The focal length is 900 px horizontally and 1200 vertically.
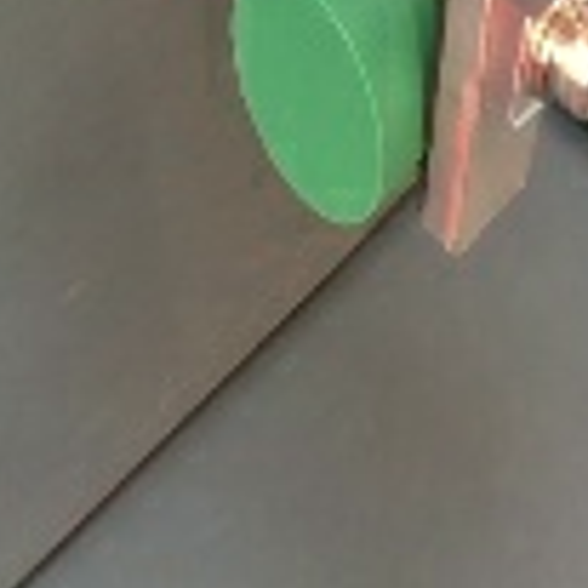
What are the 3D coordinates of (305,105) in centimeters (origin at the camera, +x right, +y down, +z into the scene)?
(0.2, -2.2, 13.8)

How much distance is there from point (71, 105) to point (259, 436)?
10.7cm

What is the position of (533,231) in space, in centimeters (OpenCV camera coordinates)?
(9.6, -1.9, 35.6)

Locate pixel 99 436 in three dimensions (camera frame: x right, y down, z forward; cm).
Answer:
(-6.4, 3.6, 30.1)

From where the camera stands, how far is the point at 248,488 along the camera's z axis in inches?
12.24

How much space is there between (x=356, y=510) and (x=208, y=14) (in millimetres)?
138

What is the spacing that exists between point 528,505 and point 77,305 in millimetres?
160

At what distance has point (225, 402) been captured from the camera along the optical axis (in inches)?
12.83

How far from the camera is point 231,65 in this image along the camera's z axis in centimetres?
31.5

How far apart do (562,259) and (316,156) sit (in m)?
0.232

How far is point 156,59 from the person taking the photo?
0.990 feet

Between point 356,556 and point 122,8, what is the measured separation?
6.16 inches

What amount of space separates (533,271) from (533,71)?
23.9 centimetres

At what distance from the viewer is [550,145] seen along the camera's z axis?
1.231 feet

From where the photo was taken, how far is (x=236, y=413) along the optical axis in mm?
324

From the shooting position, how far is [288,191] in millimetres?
330

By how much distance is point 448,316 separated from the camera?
33.9 cm

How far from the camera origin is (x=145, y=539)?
0.998 ft
